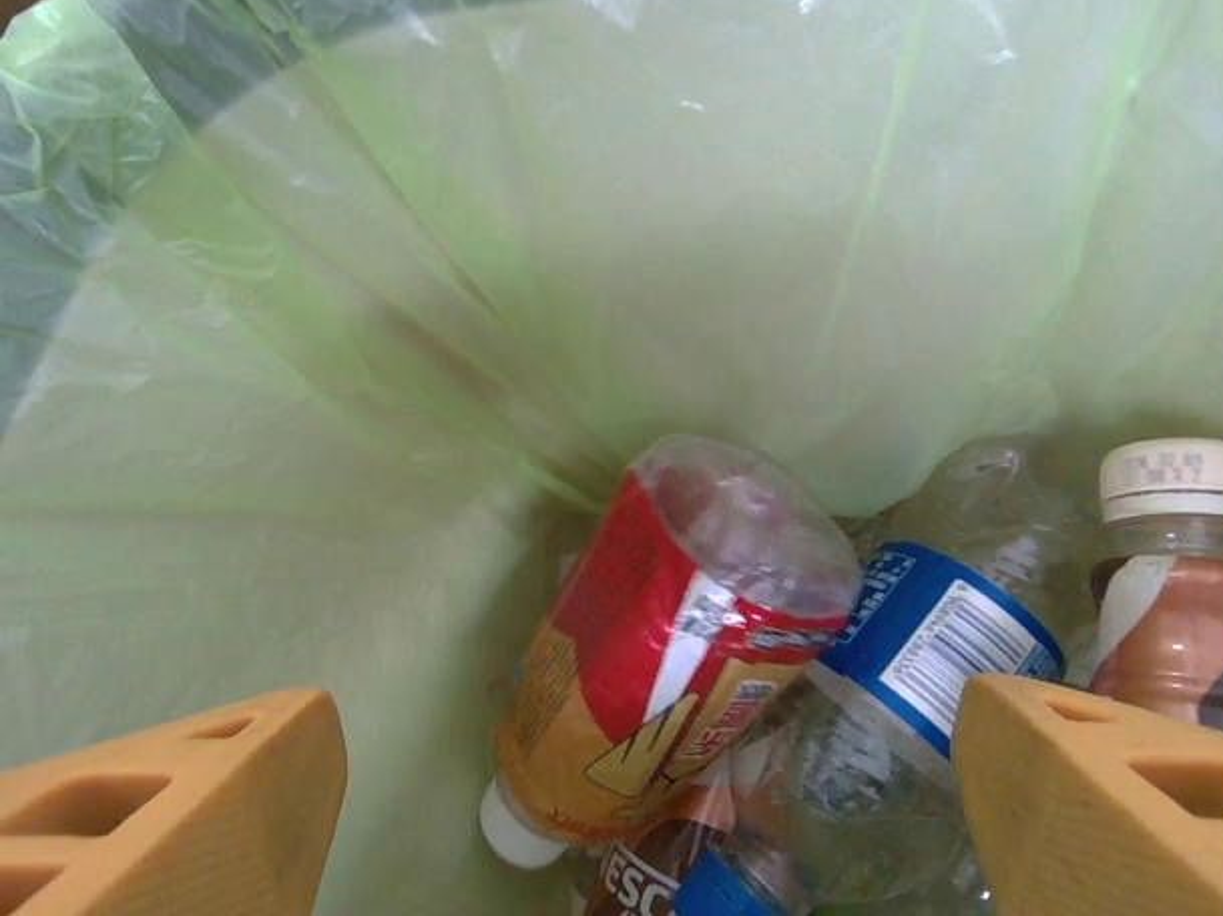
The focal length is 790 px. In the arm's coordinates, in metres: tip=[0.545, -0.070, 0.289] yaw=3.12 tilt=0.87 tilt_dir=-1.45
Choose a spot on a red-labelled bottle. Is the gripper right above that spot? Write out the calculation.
Red-labelled bottle: pixel (673, 645)
Going straight down, the gripper lands at: (704, 739)
Error right in the picture ≈ -0.005 m
Error up in the picture ≈ 0.019 m
Picture right, in the arm's axes = (cos(yaw), sin(yaw)) = (cos(3.12), sin(3.12)) = (-1.000, 0.022)
Picture up, in the arm's axes = (-sin(yaw), cos(yaw)) = (-0.022, -1.000)
Move = error right × picture right + error up × picture up = -0.005 × (-1.000, 0.022) + 0.019 × (-0.022, -1.000) = (0.005, -0.019) m
New position = tip + move = (0.545, -0.070) + (0.005, -0.019) = (0.550, -0.089) m
Length of the move = √(0.005² + (-0.019)²) = 0.01965 m
Lined up (within 0.02 m)? 0.01965 < 0.02, so yes
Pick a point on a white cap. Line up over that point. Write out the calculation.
White cap: pixel (1183, 483)
Going straight down, the gripper lands at: (704, 739)
Error right in the picture ≈ 0.109 m
Error up in the picture ≈ 0.052 m
Picture right, in the arm's axes = (cos(yaw), sin(yaw)) = (cos(3.12), sin(3.12)) = (-1.000, 0.022)
Picture up, in the arm's axes = (-sin(yaw), cos(yaw)) = (-0.022, -1.000)
Move = error right × picture right + error up × picture up = 0.109 × (-1.000, 0.022) + 0.052 × (-0.022, -1.000) = (-0.110, -0.050) m
New position = tip + move = (0.545, -0.070) + (-0.110, -0.050) = (0.435, -0.120) m
Length of the move = √((-0.110)² + (-0.050)²) = 0.121 m
Already lined up (within 0.02 m)? 0.121 ≥ 0.02, so no
